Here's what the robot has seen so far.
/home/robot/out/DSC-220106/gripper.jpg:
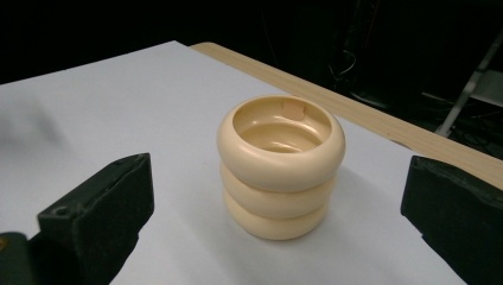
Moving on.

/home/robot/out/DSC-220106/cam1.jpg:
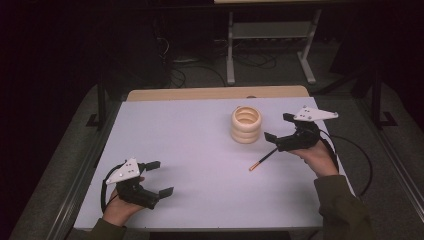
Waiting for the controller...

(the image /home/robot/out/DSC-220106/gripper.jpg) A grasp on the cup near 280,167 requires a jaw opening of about 9 cm.
